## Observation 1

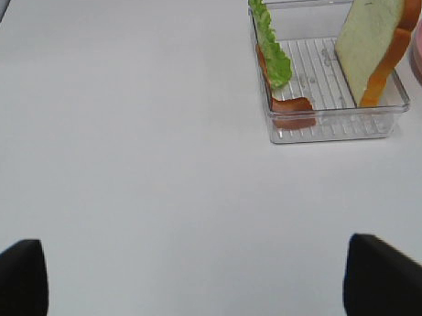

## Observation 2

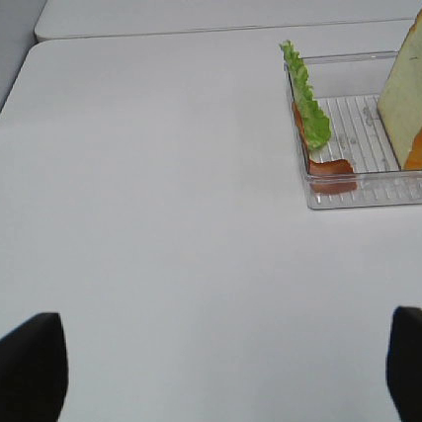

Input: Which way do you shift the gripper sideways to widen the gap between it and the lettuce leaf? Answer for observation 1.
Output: left
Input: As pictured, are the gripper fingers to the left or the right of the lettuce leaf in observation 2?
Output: left
